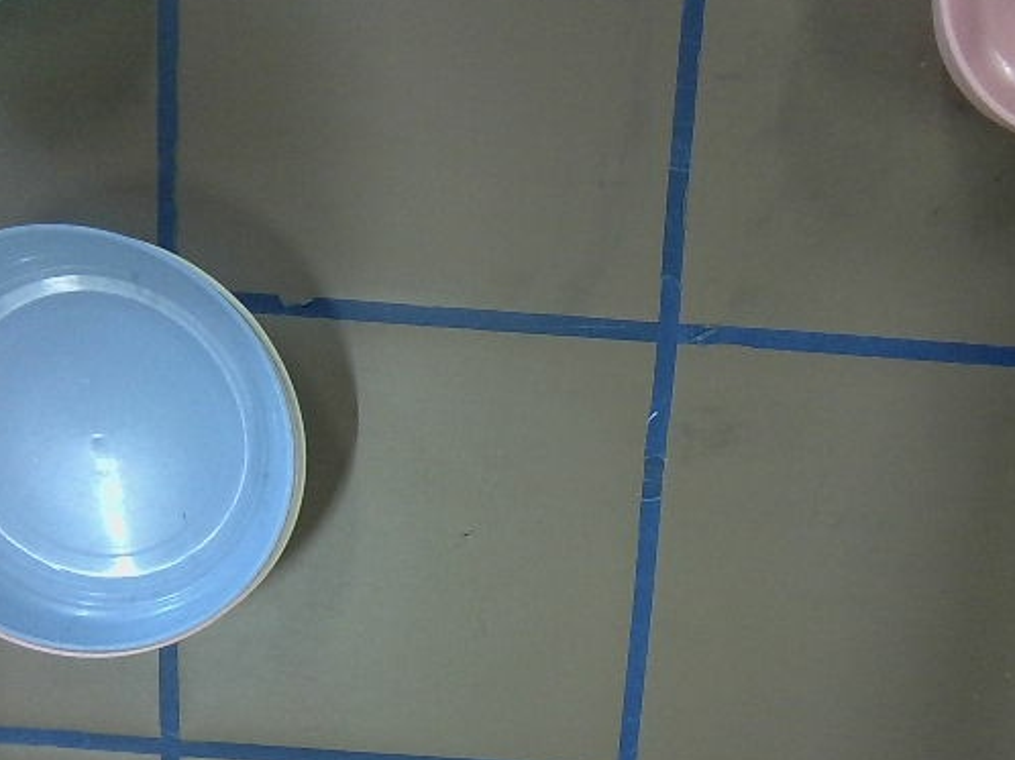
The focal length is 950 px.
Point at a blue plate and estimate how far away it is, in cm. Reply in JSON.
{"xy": [115, 453], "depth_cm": 47.5}
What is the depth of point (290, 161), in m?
0.454
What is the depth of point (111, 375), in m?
0.464
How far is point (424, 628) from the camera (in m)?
0.499
